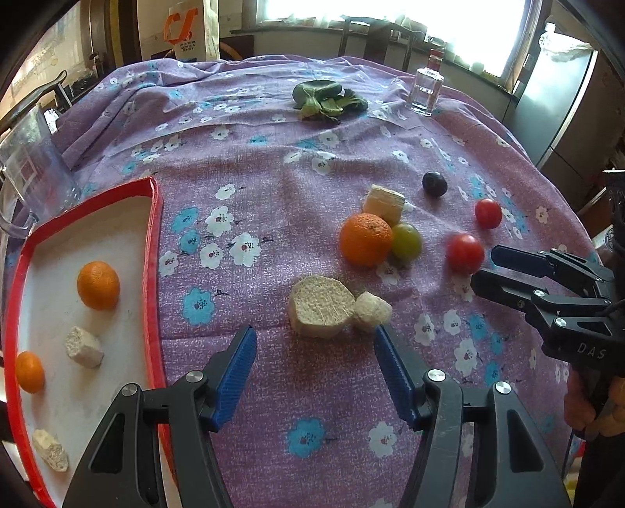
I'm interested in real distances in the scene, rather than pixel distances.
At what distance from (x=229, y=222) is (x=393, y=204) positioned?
0.13 metres

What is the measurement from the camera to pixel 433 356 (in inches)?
5.33

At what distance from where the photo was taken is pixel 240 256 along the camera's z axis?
161mm

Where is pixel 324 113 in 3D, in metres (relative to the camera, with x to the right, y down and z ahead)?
(0.009, -0.191, 0.255)

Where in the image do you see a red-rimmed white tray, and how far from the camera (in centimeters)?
[153, 250], 13.5 centimeters

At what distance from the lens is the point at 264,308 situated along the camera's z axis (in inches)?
5.64

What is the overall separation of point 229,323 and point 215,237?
6.7 cm

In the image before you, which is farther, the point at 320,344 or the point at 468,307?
the point at 468,307

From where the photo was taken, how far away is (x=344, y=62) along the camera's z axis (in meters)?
0.56

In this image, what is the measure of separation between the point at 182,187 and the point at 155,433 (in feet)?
0.67

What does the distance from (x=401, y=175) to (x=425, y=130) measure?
152mm

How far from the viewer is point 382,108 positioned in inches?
11.72

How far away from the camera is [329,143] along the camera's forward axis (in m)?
0.24

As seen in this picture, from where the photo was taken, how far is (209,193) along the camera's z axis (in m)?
0.19

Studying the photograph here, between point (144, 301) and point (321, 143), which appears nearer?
point (144, 301)

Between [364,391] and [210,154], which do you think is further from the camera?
[210,154]

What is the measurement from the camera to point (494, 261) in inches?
6.53

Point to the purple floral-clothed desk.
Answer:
(274, 164)

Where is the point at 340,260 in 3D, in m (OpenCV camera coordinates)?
(0.017, -0.005, 0.166)
